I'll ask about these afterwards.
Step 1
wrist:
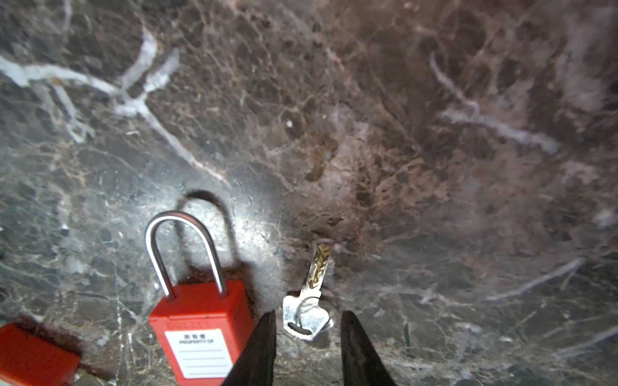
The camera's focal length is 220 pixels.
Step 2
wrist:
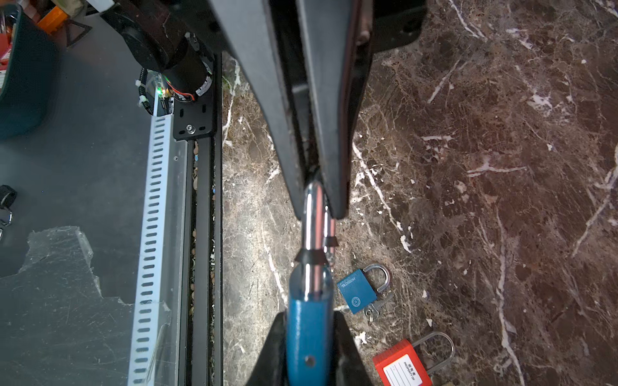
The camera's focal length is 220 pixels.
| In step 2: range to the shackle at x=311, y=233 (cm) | 6.7 |
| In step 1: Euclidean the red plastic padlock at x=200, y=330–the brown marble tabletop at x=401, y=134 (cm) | 11.7 |
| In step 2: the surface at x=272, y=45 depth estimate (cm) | 6.2 |
